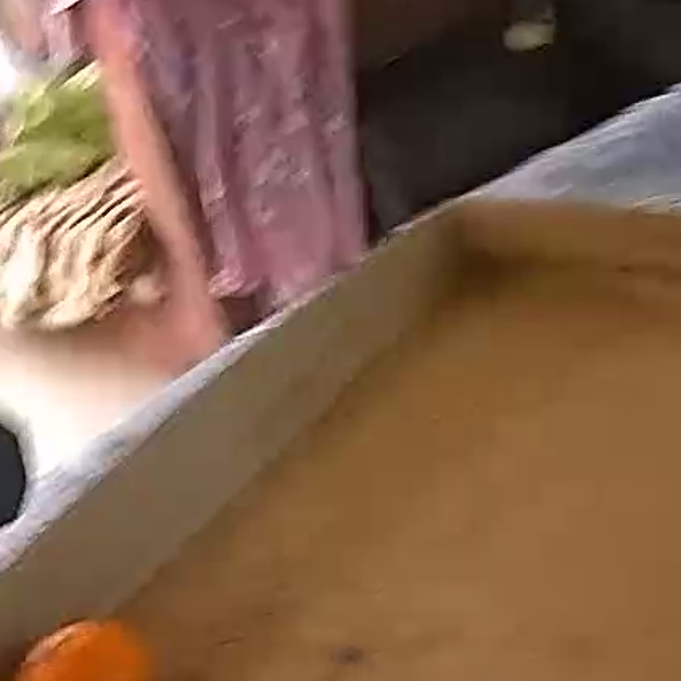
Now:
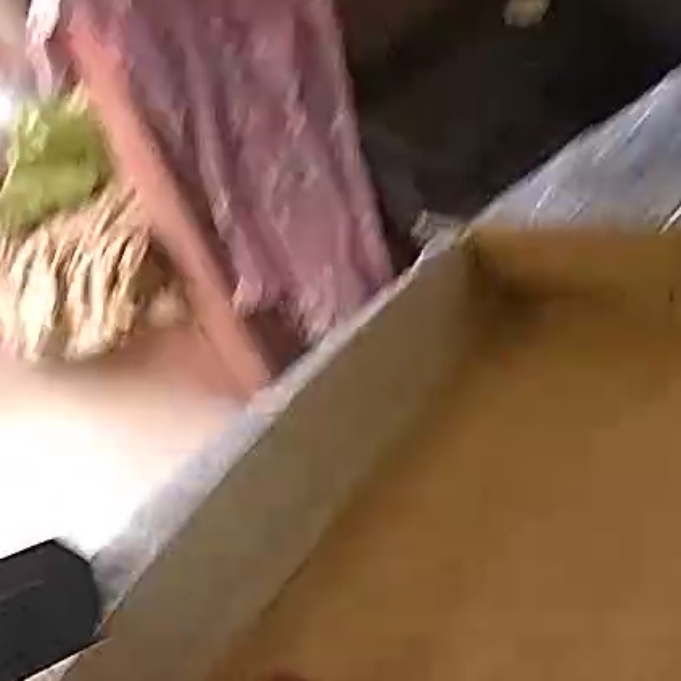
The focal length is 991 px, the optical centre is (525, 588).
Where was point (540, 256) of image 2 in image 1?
[511, 226]
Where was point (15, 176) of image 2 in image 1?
[14, 145]
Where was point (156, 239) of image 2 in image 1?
[146, 219]
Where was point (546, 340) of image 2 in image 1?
[508, 300]
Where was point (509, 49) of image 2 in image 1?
[506, 75]
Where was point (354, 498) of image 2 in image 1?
[328, 410]
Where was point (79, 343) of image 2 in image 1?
[56, 314]
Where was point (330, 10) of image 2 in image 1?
[343, 16]
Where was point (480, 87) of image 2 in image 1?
[475, 108]
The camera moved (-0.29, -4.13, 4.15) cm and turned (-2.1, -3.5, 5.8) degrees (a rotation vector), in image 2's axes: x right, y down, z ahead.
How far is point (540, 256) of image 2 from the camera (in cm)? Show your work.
Match in image 1: (511, 226)
Lens distortion: too large to triangulate
Depth by eye ≈ 31.9 cm
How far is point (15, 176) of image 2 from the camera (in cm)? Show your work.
Match in image 1: (14, 145)
Lens distortion: too large to triangulate
Depth by eye ≈ 197.3 cm
